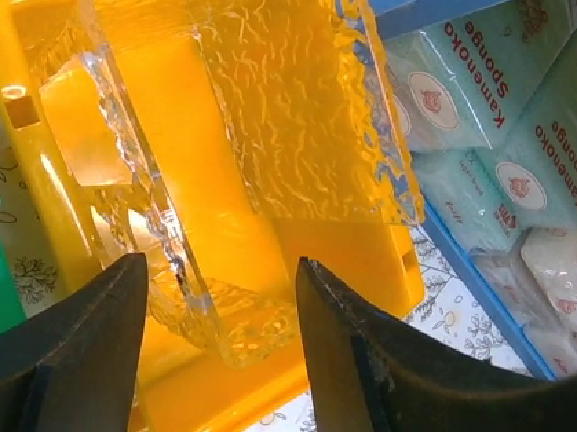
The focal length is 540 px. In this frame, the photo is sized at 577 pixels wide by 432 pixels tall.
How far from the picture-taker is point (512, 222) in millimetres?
300

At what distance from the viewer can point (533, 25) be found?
0.260 m

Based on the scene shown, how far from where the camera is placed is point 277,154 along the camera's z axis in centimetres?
22.1

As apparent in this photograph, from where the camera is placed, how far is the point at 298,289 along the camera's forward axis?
0.478ft

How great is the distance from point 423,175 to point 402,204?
0.116m

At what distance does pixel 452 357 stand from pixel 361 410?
1.6 centimetres

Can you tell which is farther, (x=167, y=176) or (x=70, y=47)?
(x=167, y=176)

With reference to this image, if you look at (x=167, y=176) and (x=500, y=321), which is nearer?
(x=167, y=176)

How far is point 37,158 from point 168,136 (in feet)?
0.333

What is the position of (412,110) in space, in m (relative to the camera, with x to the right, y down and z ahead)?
(0.057, -0.049, 0.260)

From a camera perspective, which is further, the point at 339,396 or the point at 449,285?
the point at 449,285

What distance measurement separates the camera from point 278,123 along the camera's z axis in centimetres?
21.2

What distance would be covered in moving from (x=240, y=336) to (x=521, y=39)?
195mm

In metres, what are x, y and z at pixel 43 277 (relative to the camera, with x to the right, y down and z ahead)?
(-0.096, 0.024, 0.203)

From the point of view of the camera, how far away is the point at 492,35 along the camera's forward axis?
0.243 meters

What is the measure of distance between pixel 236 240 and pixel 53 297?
8.4 centimetres

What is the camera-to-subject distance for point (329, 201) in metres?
0.208

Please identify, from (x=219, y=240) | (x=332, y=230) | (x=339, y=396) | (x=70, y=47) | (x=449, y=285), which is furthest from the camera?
(x=449, y=285)

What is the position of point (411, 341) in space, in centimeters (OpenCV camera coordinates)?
(2.0, 2.0, 9.1)

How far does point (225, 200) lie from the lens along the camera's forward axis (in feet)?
0.806

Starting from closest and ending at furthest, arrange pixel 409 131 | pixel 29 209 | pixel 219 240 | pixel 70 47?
pixel 70 47 → pixel 29 209 → pixel 219 240 → pixel 409 131

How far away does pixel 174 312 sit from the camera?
0.505 feet

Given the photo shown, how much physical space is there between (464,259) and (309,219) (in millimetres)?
132
